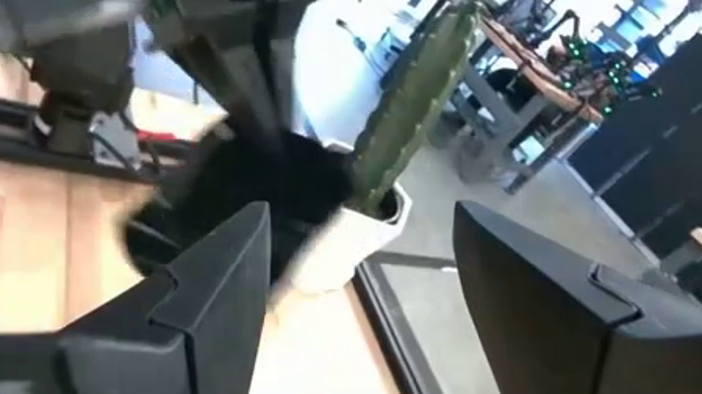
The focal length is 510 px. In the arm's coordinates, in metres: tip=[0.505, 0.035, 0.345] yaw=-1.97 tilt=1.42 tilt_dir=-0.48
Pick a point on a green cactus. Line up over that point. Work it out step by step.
Green cactus: pixel (430, 66)
Going straight down, the gripper lands: below the picture
Error right in the picture ~ 0.141 m
Error up in the picture ~ 0.391 m
Picture right, in the arm's axes = (cos(yaw), sin(yaw)) = (cos(-1.97), sin(-1.97)) = (-0.389, -0.921)
Picture up, in the arm's axes = (-sin(yaw), cos(yaw)) = (0.921, -0.389)
Move = error right * picture right + error up * picture up = 0.141 * (-0.389, -0.921) + 0.391 * (0.921, -0.389) = (0.305, -0.282) m
Goal = tip + move = (0.505, 0.035) + (0.305, -0.282) = (0.810, -0.247) m
Distance to move = sqrt(0.305**2 + (-0.282)**2) = 0.415 m
Lined up before moving (within 0.02 m)? 0.415 >= 0.02, so no
